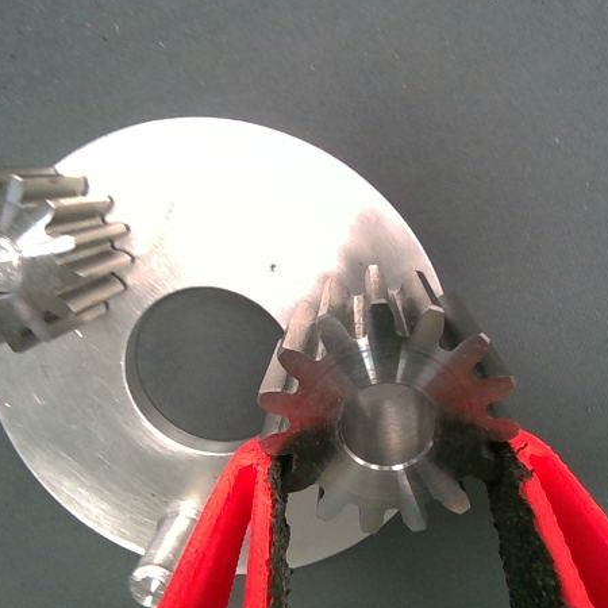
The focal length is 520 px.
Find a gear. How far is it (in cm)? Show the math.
Position in the image: (22, 261)
Endpoints: (18, 169), (18, 350)
Size in pixels = 350 - 169 = 181 px
Real size ≈ 4.2 cm
Depth = focal length × real size / size in pixels = 520 × 4.2 / 181 = 12.1 cm
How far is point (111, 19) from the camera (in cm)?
13.1
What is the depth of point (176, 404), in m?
0.159
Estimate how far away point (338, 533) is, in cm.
15.9
